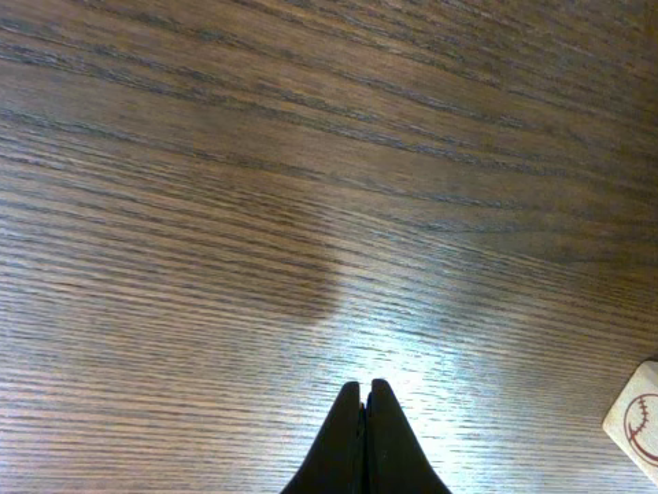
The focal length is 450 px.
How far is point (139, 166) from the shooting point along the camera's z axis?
0.087m

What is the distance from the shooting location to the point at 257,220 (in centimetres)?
9.5

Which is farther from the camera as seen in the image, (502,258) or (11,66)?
(502,258)

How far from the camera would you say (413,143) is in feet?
0.309

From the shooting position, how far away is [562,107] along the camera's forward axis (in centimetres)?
9.7

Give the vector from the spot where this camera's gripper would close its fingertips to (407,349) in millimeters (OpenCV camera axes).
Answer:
(13, -7, 21)

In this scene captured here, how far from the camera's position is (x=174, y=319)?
3.97 inches

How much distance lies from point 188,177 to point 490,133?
65mm

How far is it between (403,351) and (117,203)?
0.246ft

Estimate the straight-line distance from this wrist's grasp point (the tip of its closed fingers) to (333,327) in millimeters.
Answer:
21

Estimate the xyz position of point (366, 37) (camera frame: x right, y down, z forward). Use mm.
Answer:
(7, -40, 85)

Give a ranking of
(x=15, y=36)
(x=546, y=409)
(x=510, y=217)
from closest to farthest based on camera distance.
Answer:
(x=15, y=36)
(x=510, y=217)
(x=546, y=409)

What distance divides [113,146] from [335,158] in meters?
0.042

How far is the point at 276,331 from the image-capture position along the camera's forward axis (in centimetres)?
10.7

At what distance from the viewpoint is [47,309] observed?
0.095 m

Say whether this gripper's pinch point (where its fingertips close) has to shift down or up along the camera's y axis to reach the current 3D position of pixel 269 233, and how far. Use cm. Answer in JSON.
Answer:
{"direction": "up", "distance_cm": 3.7}

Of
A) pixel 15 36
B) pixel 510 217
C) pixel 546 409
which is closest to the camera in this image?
pixel 15 36

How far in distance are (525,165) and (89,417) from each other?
117mm

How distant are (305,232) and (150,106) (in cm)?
3.8

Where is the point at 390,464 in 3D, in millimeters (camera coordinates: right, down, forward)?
(9, 31, 62)

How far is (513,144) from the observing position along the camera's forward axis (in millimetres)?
98

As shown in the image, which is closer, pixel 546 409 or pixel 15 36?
pixel 15 36

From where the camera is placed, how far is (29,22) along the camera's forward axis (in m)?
0.076

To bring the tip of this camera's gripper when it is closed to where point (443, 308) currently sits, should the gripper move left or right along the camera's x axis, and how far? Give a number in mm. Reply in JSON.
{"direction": "right", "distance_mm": 21}

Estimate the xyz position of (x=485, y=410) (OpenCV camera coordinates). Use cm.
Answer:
(4.8, 5.0, 13.0)

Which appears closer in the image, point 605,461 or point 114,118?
point 114,118
